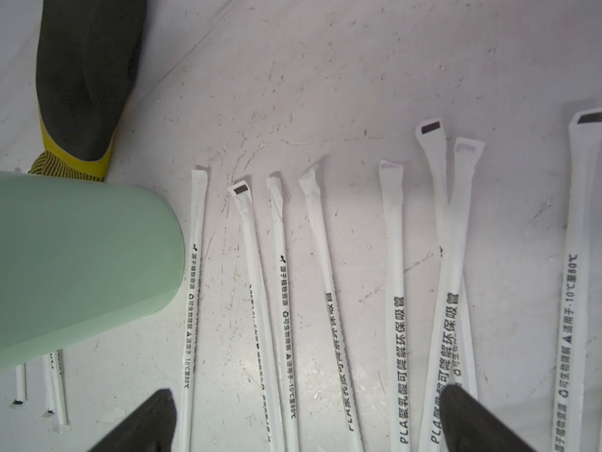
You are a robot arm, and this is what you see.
Q: Move the jaws to point at the container near 39,266: how far each way in centimetres? A rough figure will do.
A: Move 13 cm left and 2 cm up.
